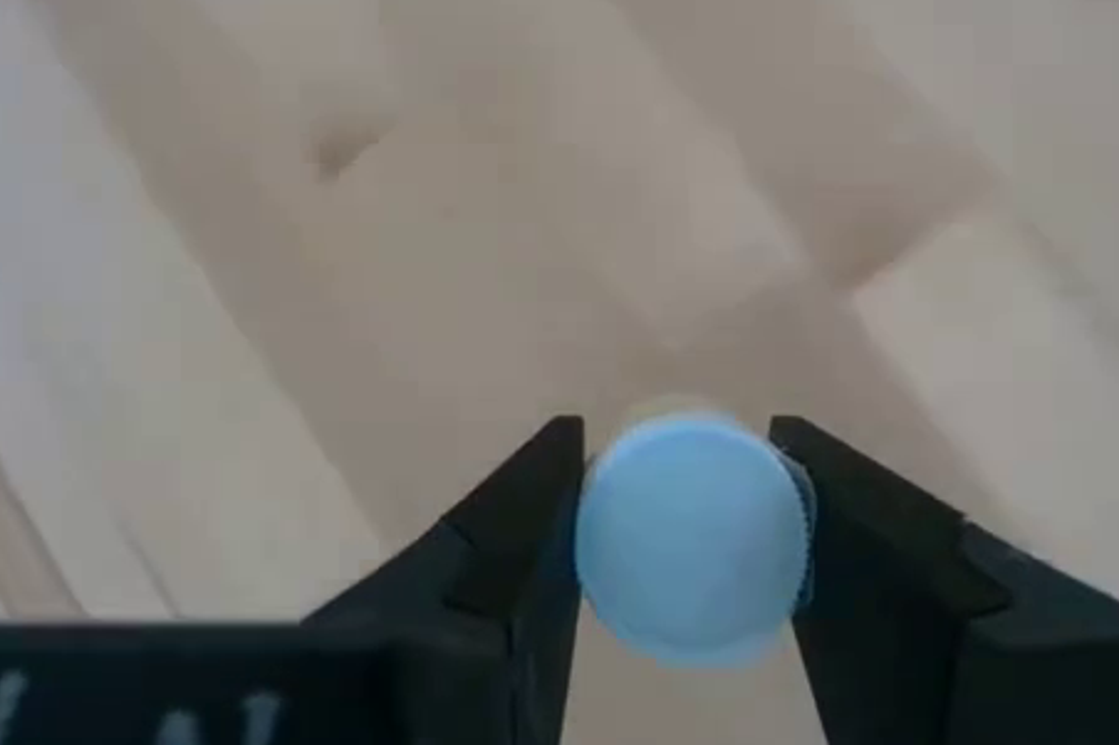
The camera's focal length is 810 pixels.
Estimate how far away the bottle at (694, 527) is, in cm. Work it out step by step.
Real size ≈ 2.9 cm
Edge pixels: (685, 667), (703, 410)
Apparent size = √((703 − 685)² + (667 − 410)²) = 258 px
Distance from the camera = focal length × real size / apparent size = 810 × 2.9 / 258 = 9.1 cm
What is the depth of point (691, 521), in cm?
8.9
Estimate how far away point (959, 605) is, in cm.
6.4
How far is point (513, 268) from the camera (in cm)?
22.3
